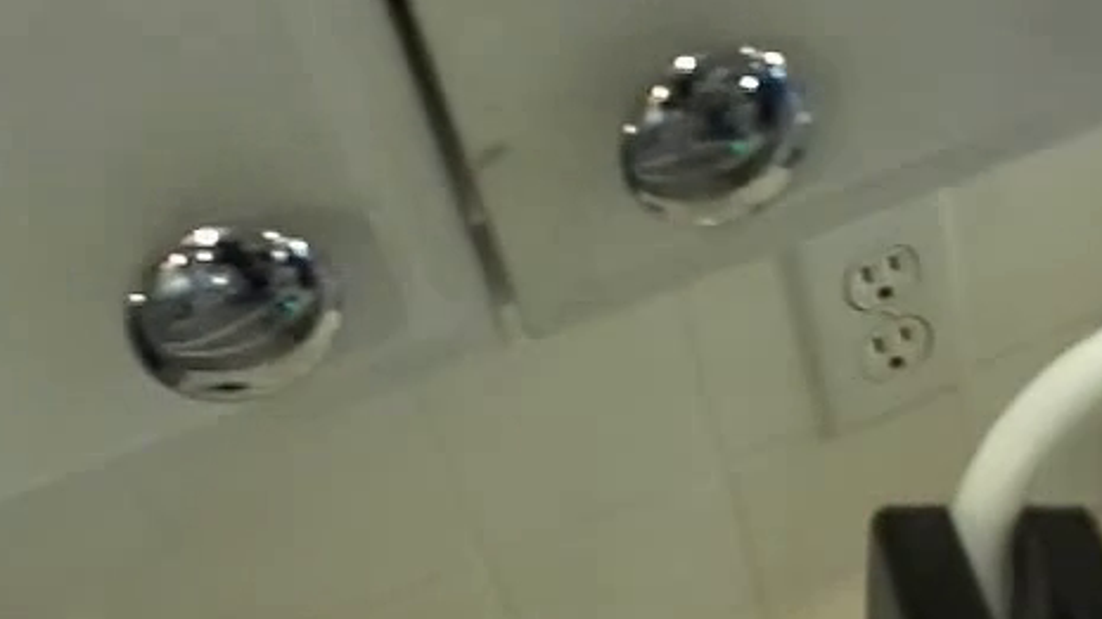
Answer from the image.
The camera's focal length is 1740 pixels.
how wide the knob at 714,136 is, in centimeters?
Just about 3.0 cm.
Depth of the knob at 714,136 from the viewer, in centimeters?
Somewhere near 26.5 cm.
